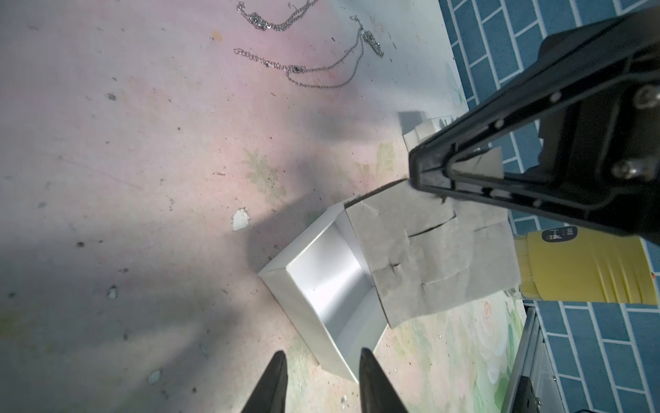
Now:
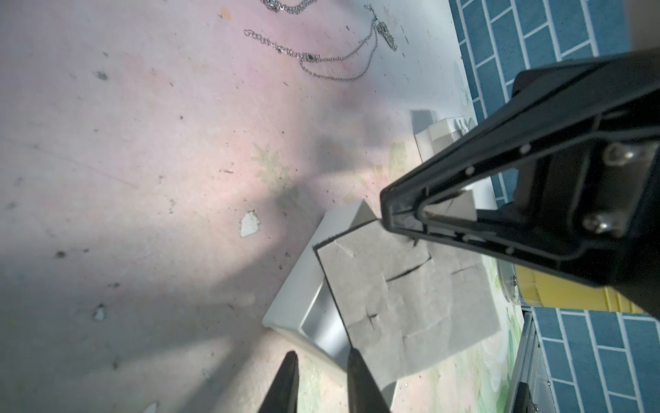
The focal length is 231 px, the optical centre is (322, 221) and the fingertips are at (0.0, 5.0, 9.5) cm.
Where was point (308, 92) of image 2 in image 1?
[295, 101]
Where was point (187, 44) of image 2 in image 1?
[184, 65]
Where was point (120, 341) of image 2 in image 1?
[130, 317]
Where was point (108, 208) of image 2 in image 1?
[118, 207]
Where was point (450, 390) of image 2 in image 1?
[442, 378]
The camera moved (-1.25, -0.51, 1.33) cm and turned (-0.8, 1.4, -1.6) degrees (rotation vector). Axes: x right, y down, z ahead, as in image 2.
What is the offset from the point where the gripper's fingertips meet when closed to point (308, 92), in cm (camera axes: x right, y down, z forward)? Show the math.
Same point in image 1: (295, 101)
Lens distortion: small
With the camera's turn undone = (295, 101) rotated by (0.8, -1.4, 1.6) degrees = (292, 96)
Parallax in x = 292 - 308 = -16 px
Pixels from centre = 292 - 322 = -30 px
Depth = (focal length * move right - pixels from centre * move ahead) / parallax = (231 * (-1.25) - (-30) * 1.33) / (-16) = (-288.75 - (-39.9)) / (-16) = -248.85 / (-16) = 15.6 cm
Right of the camera: about -1.0 cm
Down from the camera: about -8.1 cm
From the fingertips = (right, down, depth) - fingertips = (-1.0, -8.1, 15.6) - (0.0, 5.0, 9.5) = (-1.0, -13.1, 6.1) cm
Would the fingertips close on that exact spot? no
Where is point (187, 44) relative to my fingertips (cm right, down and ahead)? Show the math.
Same point in image 1: (184, 65)
Lens distortion: small
With the camera's turn undone = (184, 65) rotated by (0.8, -1.4, 1.6) degrees = (179, 54)
Parallax in y = 54 - 44 = 10 px
Pixels from centre = 54 - 221 = -167 px
Depth = (focal length * move down - pixels from centre * move ahead) / parallax = (231 * (-0.51) - (-167) * 1.33) / 10 = (-117.81 - (-222.11)) / 10 = 104.3 / 10 = 10.4 cm
Right of the camera: about -6.1 cm
Down from the camera: about -7.5 cm
From the fingertips = (right, down, depth) - fingertips = (-6.1, -7.5, 10.4) - (0.0, 5.0, 9.5) = (-6.1, -12.5, 0.9) cm
Would the fingertips close on that exact spot? no
